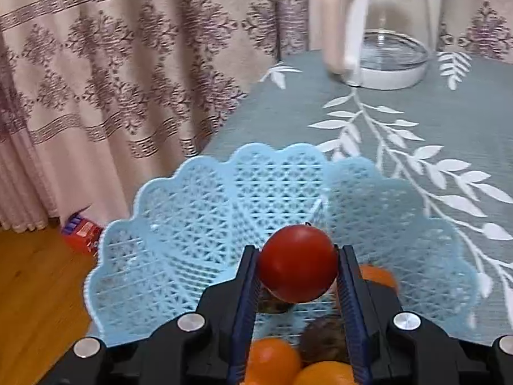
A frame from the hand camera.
Question: Suppose a leash fixed at the camera lets a toy go as far as the dark brown fruit at x=324, y=339 at most. Could the toy get to the red tomato at x=298, y=262?
Answer: Yes.

Question: Turn the image a quarter turn anticlockwise: which of the red tomato at x=298, y=262 or the dark brown fruit at x=324, y=339 is then nearer the left-hand edge?
Answer: The red tomato.

Question: A robot must accept the correct claim about distance to the camera. Which does it accept: the red tomato at x=298, y=262 is nearer or the dark brown fruit at x=324, y=339 is nearer?
Answer: The red tomato is nearer.

